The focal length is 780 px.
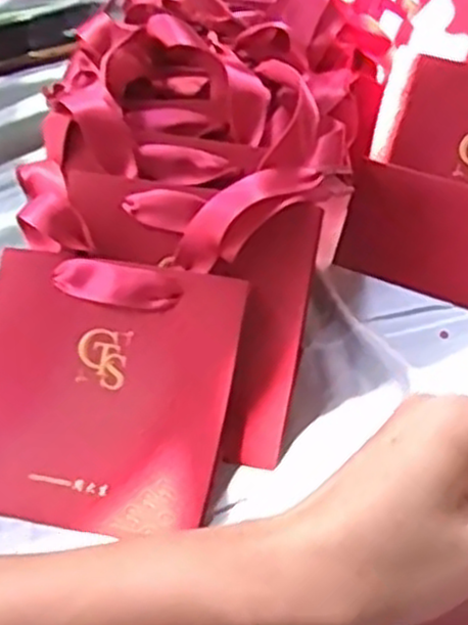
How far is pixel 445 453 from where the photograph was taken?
22.2 cm

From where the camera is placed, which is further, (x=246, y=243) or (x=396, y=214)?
(x=396, y=214)

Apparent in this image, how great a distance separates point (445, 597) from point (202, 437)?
0.191 meters

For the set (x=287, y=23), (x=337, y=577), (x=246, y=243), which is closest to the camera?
(x=337, y=577)

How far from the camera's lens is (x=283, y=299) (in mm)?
410

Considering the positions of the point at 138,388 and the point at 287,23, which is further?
the point at 287,23

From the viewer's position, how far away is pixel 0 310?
0.431 m

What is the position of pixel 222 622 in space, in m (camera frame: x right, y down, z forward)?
(-0.003, 0.090, 0.222)

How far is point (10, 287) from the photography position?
432 mm

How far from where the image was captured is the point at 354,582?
0.213 meters

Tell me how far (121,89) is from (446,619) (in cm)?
33.6

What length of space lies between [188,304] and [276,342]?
0.050 meters

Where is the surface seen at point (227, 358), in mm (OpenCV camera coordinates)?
(-3, 24, 395)

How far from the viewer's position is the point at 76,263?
0.419m

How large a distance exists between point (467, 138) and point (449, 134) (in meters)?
0.012

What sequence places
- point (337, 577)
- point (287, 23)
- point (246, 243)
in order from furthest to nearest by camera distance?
point (287, 23) → point (246, 243) → point (337, 577)

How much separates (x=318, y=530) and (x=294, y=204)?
0.214 meters

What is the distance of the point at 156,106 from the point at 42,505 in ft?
0.757

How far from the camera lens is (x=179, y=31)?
1.471ft

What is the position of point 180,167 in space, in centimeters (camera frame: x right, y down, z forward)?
(-2.8, -7.7, 43.1)

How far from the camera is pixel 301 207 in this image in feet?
1.326

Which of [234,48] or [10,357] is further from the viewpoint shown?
[234,48]

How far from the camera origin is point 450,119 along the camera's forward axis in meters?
0.490
